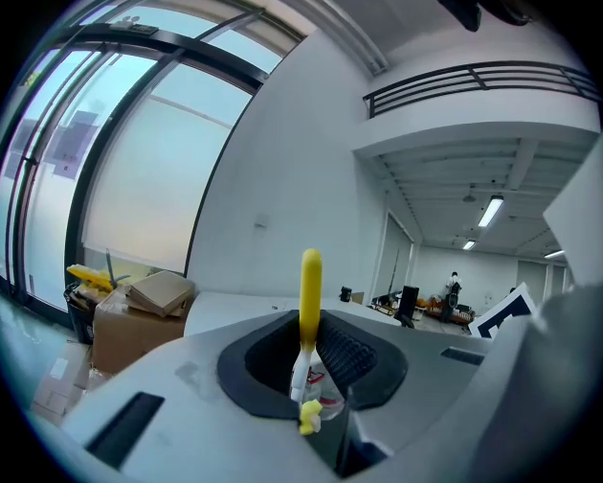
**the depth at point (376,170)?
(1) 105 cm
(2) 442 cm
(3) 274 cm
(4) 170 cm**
4

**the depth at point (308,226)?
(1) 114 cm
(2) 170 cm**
1

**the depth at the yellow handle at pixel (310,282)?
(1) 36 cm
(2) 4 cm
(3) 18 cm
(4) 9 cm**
4

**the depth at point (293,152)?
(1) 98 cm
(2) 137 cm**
1

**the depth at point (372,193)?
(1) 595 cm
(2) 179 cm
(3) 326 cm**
2

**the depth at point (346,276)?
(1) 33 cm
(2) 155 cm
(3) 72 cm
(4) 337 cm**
2

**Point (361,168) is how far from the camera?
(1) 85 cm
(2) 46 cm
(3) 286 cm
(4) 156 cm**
4

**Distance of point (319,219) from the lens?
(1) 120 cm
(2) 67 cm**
1

